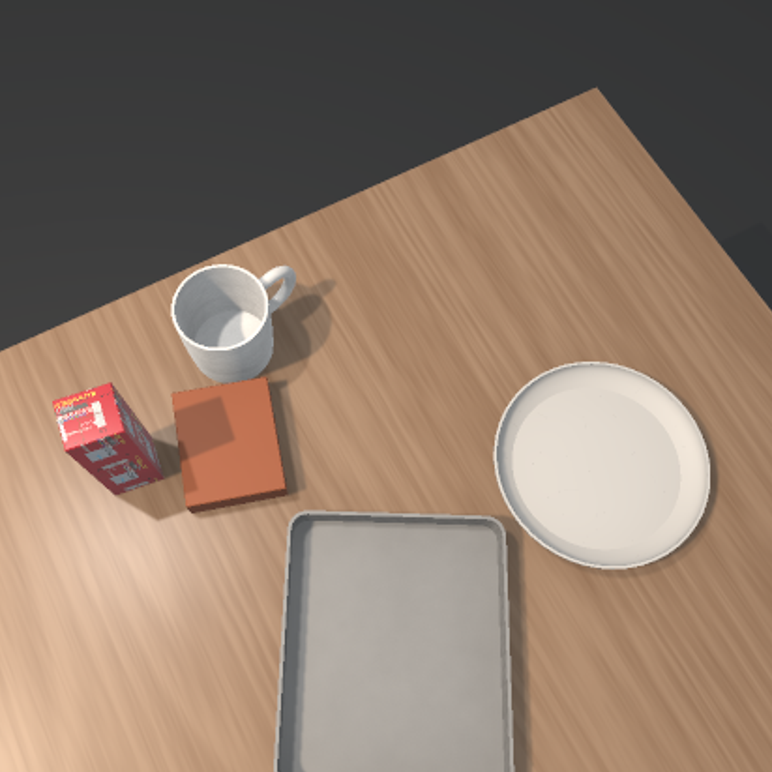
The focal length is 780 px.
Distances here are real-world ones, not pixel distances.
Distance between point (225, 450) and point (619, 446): 32.2 cm
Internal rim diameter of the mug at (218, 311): 7.0 cm
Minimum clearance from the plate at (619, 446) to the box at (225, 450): 16.6 cm
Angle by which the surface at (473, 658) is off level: 0°
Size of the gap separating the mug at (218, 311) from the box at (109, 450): 6.6 cm
